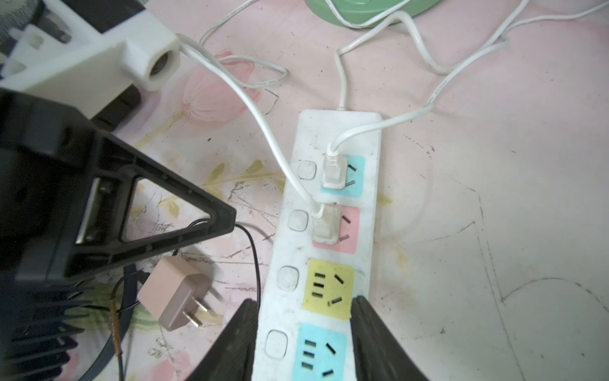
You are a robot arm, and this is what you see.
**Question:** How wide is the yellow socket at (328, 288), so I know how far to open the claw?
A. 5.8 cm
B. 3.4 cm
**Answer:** B

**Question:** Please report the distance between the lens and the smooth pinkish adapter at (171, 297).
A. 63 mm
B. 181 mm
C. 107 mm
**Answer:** B

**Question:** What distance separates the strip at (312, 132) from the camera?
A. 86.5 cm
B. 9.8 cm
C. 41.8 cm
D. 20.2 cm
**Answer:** D

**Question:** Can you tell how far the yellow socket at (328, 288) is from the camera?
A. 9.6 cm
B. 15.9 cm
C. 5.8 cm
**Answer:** B

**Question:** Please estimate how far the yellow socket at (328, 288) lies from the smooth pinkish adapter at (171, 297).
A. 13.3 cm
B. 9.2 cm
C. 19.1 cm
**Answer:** A

